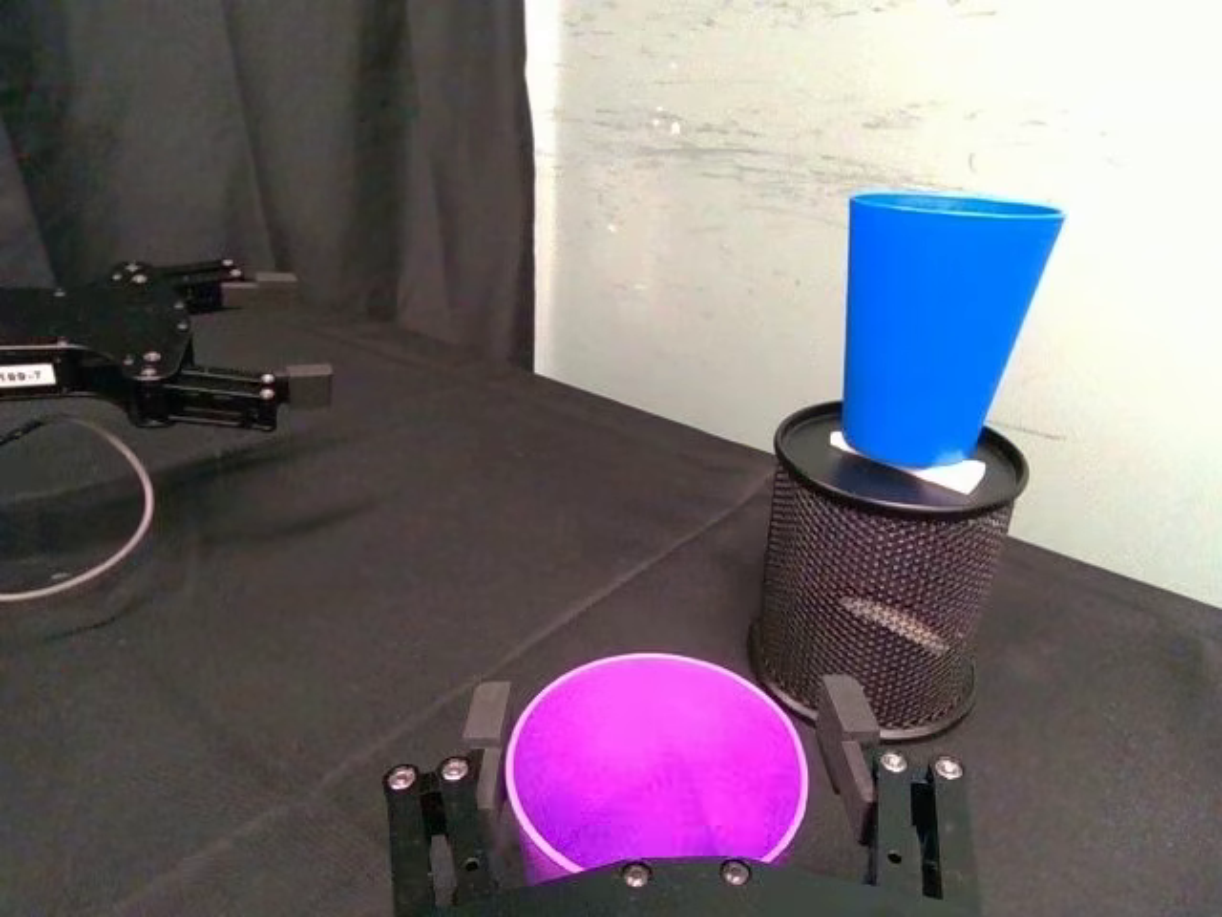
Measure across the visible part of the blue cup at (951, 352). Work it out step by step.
True size ≈ 9.0 cm
Opposite edges: (947, 462), (957, 197)
Apparent size = √((957 - 947)² + (462 - 197)²) = 265 px
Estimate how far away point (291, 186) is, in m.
0.765
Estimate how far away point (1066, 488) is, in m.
0.655
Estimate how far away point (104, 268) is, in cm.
68.1
